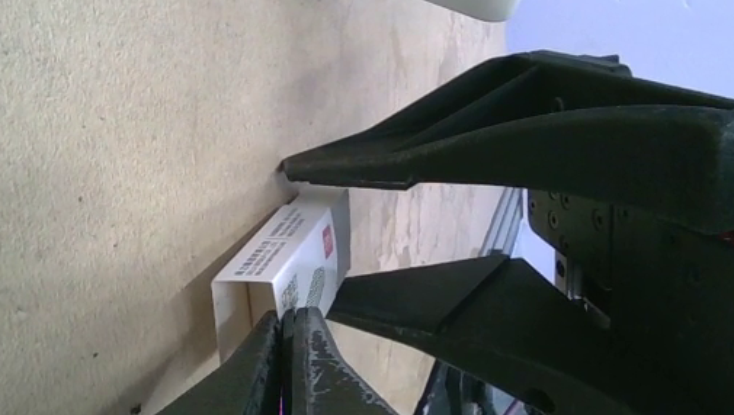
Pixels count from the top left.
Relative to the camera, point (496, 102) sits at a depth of 177 mm.
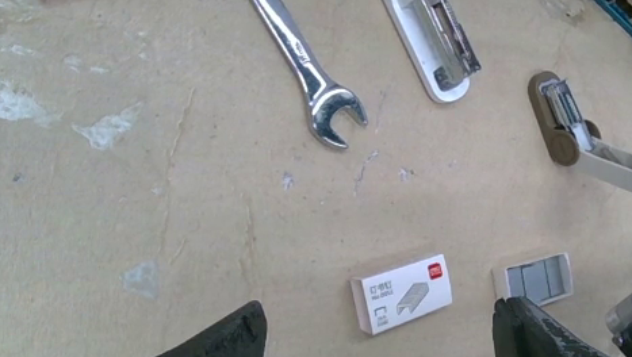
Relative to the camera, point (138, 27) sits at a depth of 297 mm.
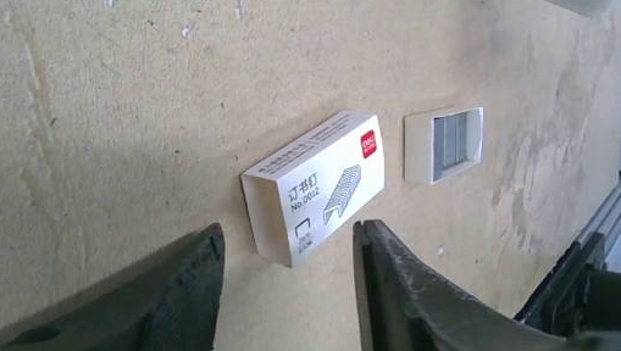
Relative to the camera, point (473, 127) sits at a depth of 263 mm.
